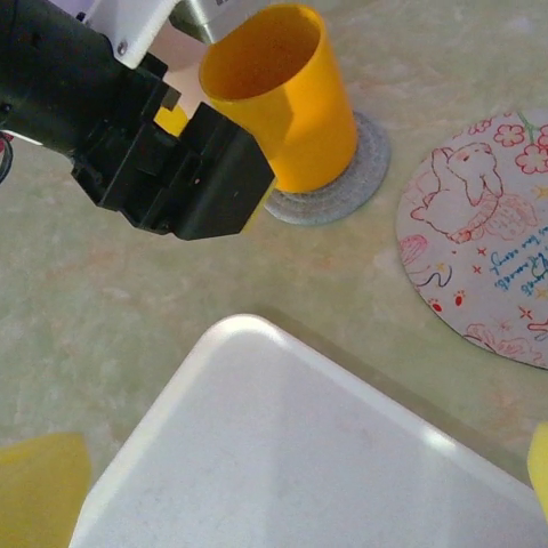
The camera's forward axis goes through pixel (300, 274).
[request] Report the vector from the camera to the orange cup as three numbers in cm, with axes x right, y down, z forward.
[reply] (-1.1, -9.8, 24.4)
